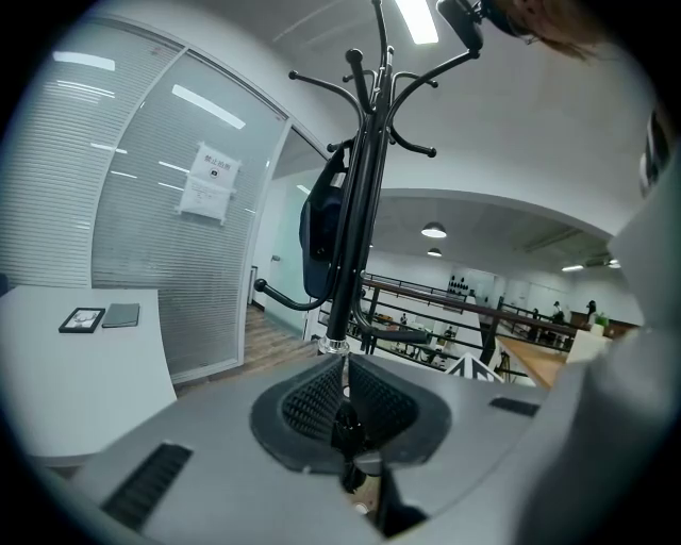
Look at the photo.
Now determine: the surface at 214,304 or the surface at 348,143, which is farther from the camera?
The surface at 214,304
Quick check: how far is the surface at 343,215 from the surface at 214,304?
Around 1.282 metres
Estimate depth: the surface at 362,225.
Around 0.221 metres
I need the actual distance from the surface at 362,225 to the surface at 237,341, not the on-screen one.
Around 1.513 metres
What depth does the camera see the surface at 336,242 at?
Around 0.232 metres
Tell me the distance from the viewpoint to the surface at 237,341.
Around 1.200 metres
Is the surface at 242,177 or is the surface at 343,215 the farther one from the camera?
The surface at 242,177
